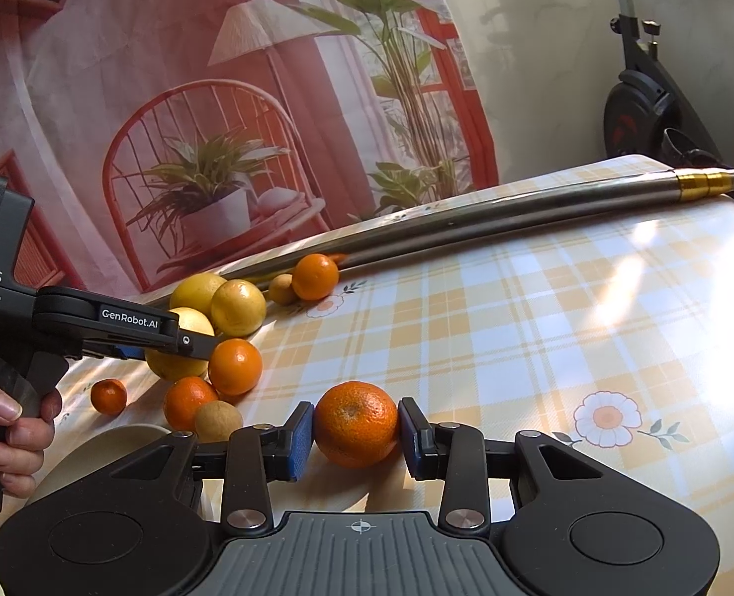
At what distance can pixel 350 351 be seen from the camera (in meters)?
0.23

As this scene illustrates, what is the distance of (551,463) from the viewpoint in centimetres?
7.5

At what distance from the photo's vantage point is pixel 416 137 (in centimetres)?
79.0

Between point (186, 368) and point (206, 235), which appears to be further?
point (206, 235)

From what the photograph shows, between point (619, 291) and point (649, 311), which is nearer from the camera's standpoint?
point (649, 311)

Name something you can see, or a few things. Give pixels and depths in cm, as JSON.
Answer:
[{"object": "bright orange mandarin", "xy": [357, 423], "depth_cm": 11.9}, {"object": "pale round plate", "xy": [100, 448], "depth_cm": 18.0}]

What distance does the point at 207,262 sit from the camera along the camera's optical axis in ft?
2.26

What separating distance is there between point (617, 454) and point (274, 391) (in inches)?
7.33

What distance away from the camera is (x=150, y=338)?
172 millimetres

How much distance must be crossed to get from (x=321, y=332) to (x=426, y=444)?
16.8 cm

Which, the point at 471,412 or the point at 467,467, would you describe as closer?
the point at 467,467

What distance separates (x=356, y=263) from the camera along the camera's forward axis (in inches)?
12.15

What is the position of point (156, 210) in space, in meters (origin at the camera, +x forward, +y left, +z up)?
(0.611, 0.396, 0.172)

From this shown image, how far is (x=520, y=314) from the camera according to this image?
197 mm

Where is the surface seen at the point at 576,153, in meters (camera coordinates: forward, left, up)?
(1.109, -0.751, 0.531)

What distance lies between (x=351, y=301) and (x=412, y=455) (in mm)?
185

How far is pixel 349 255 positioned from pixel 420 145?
60.5cm

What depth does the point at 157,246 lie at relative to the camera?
25.05 inches
